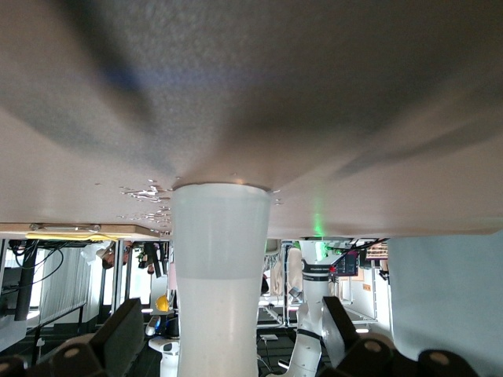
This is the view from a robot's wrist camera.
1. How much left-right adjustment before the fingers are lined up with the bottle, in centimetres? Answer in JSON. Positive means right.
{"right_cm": -0.9}
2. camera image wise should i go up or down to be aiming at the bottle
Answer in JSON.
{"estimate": "up"}
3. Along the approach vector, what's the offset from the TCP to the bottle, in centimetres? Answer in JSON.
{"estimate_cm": 2.5}
